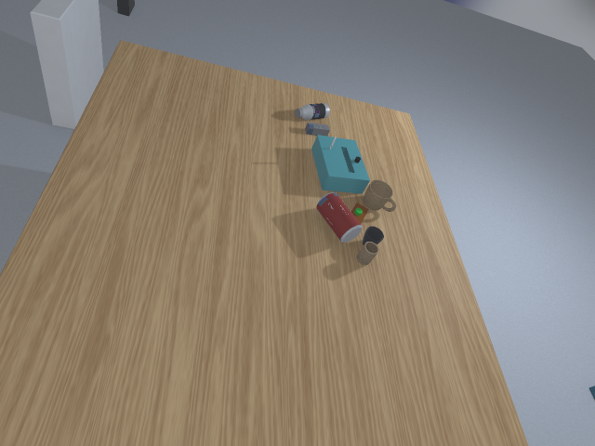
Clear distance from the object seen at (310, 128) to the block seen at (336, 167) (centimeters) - 6.9 cm
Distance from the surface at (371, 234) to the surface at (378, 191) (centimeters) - 17.3 cm
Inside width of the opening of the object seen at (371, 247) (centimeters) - 3.2 cm
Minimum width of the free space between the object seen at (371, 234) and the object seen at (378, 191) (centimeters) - 10.2 cm
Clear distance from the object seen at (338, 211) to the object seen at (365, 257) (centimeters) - 3.9 cm
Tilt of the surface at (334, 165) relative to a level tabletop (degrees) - 0°
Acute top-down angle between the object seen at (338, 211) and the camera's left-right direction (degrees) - 57°
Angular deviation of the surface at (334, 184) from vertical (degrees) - 0°
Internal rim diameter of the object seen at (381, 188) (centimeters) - 6.8 cm
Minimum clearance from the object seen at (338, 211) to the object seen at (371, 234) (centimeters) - 1.1 cm
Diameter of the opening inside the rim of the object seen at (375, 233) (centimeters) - 4.6 cm
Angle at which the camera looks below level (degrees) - 47°
